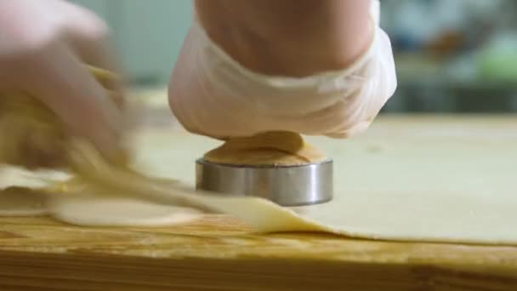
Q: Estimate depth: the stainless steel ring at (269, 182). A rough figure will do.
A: 53 cm
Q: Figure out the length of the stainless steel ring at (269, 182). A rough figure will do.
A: 7 cm
